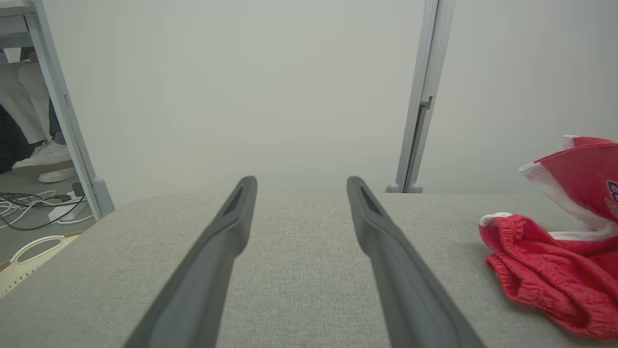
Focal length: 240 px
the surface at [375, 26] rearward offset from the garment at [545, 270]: 15 in.
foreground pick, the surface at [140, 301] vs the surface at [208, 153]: The surface at [140, 301].
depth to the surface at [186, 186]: 31 in.
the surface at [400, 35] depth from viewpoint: 23 in.
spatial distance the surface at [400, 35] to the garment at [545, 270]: 22 in.
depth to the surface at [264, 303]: 9 in.
